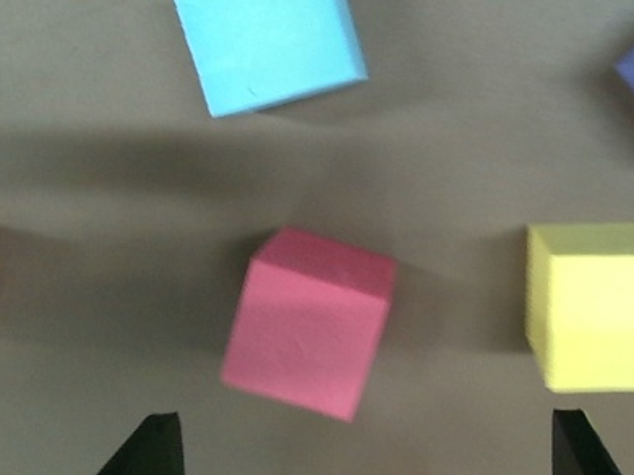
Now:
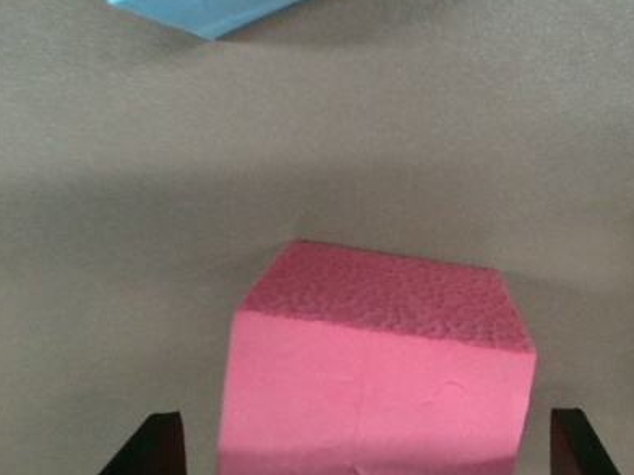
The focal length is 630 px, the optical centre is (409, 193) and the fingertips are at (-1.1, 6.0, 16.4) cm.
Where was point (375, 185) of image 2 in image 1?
[333, 204]
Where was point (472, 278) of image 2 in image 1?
[378, 262]
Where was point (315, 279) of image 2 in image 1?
[292, 251]
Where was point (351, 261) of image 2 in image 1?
[315, 243]
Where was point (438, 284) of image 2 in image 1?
[357, 262]
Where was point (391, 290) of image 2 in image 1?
[330, 263]
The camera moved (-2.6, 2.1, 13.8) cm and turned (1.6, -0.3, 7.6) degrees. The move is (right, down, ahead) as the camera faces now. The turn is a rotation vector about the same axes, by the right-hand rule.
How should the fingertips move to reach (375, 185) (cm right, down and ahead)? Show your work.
Match in image 1: (333, 204)
Lens distortion: small
With the camera's turn undone = (333, 204) rotated by (-1.6, 0.3, -7.6) degrees = (340, 231)
Disparity in y = 231 - 185 = 46 px
Pixels from centre = 231 - 193 = 38 px
Depth = (focal length * move down - pixels from centre * move ahead) / disparity = (630 * 2.1 - 38 * 13.8) / 46 = (1323 - 524.4) / 46 = 798.6 / 46 = 17.4 cm
Right of the camera = (x - centre x) * depth / focal length = (375 - 409) * 17.4 / 630 = -0.9 cm
Down from the camera = (y - centre y) * depth / focal length = (185 - 193) * 17.4 / 630 = -0.2 cm
From the fingertips = (right, down, depth) - fingertips = (-0.9, -0.2, 17.4) - (-1.1, 6.0, 16.4) = (0.2, -6.2, 1.0) cm
Between the fingers? no
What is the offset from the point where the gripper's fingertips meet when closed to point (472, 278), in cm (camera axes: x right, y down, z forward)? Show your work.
Match in image 1: (378, 262)
Lens distortion: small
With the camera's turn undone = (378, 262) rotated by (-1.6, 0.3, -7.6) degrees = (392, 283)
Disparity in x = 392 - 472 = -80 px
Pixels from centre = 392 - 409 = -17 px
Depth = (focal length * move right - pixels from centre * move ahead) / disparity = (630 * (-2.6) - (-17) * 13.8) / (-80) = (-1638 - (-234.6)) / (-80) = -1403.4 / (-80) = 17.5 cm
Right of the camera = (x - centre x) * depth / focal length = (472 - 409) * 17.5 / 630 = 1.8 cm
Down from the camera = (y - centre y) * depth / focal length = (278 - 193) * 17.5 / 630 = 2.4 cm
From the fingertips = (right, down, depth) - fingertips = (1.8, 2.4, 17.5) - (-1.1, 6.0, 16.4) = (2.9, -3.6, 1.1) cm
Between the fingers? no
